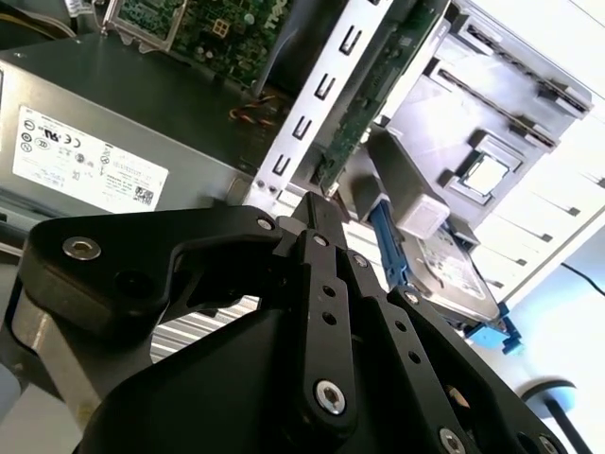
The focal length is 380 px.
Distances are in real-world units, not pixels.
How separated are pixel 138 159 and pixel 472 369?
188mm

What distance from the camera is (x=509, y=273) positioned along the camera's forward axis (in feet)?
1.503

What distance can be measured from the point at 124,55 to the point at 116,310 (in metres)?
0.256

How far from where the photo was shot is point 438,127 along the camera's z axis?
0.350 meters

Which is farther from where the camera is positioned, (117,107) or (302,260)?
(117,107)

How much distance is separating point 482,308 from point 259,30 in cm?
28.4

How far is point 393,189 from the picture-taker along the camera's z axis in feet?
0.925

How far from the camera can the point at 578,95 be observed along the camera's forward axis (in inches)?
12.42

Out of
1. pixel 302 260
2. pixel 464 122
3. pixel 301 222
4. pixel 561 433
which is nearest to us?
pixel 302 260

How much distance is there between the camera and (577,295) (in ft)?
5.283

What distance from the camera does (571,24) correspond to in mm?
311

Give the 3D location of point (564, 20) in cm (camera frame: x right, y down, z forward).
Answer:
(22.0, -17.2, 31.0)

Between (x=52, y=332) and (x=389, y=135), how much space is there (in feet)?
1.056

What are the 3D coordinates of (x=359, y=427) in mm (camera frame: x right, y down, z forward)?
(11, 37, 67)

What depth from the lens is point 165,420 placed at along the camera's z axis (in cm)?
5.3

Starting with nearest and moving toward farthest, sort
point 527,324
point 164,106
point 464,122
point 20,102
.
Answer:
point 20,102
point 164,106
point 464,122
point 527,324

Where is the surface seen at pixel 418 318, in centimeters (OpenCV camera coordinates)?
(3.4, 2.7, 10.8)

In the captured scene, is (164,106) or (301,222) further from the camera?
(164,106)

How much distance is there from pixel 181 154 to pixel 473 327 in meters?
0.245

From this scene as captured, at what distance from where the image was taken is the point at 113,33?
277mm

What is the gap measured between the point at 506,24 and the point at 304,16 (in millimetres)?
232

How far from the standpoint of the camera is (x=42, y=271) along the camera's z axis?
0.064m
